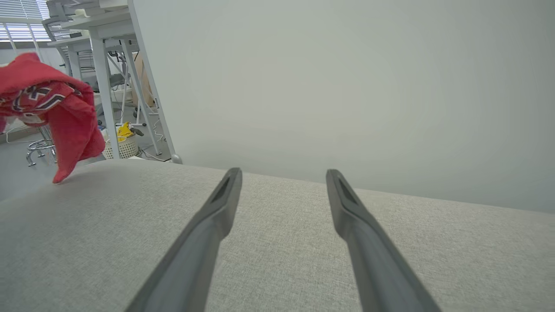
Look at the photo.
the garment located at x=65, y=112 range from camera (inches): 14.2
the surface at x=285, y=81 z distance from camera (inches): 20.7
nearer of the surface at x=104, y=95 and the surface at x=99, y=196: surface at x=99, y=196
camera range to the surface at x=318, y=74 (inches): 19.3
